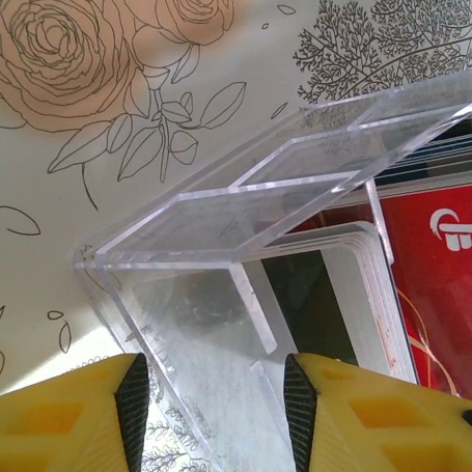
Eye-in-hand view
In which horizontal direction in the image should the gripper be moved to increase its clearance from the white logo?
Left.
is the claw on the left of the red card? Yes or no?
Yes.
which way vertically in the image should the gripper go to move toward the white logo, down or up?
Up.
